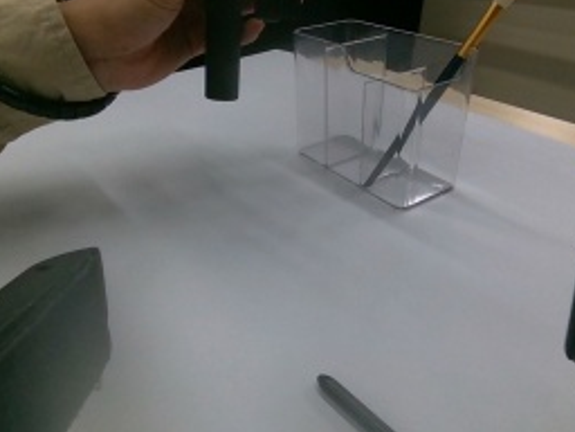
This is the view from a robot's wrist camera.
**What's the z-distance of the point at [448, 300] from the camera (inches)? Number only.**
10.1

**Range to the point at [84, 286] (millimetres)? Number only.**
76

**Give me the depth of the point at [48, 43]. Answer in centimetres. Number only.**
28.6

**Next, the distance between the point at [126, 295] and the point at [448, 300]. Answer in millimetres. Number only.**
176

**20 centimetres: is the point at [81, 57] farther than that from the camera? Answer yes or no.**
yes

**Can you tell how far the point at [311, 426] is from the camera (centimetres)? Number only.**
19.8

